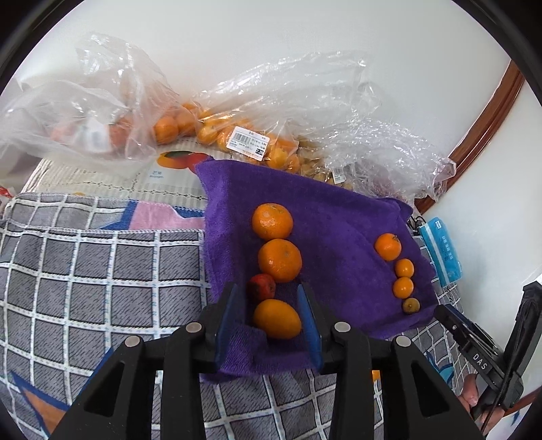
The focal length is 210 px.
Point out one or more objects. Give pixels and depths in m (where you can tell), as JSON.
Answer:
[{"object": "oval orange fruit", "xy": [277, 319], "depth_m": 0.148}, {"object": "grey checked blanket", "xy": [84, 270]}, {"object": "purple towel", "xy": [338, 230], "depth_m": 0.281}, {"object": "small red fruit", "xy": [261, 287], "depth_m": 0.164}]

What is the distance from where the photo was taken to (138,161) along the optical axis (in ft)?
0.70

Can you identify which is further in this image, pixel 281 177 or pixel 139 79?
pixel 281 177

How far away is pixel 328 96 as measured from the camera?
0.27 metres

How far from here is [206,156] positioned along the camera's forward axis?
0.27 metres

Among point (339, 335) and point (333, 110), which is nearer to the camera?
point (339, 335)

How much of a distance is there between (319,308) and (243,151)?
25.0 cm

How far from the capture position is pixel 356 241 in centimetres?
28.2

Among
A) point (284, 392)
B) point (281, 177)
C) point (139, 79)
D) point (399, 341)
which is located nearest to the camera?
point (399, 341)

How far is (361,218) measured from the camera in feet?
1.05

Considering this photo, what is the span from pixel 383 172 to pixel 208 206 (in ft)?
0.99

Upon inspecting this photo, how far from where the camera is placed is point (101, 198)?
0.17 meters

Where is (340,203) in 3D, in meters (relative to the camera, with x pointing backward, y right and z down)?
(-0.301, 0.111, -0.048)

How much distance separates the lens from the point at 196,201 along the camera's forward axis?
218mm

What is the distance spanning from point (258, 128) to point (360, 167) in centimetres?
17.7

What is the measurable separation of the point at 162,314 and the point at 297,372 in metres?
0.12

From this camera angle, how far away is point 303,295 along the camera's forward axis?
105 millimetres

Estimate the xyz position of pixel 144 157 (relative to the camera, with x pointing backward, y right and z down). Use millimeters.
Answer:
(-217, -155, -98)
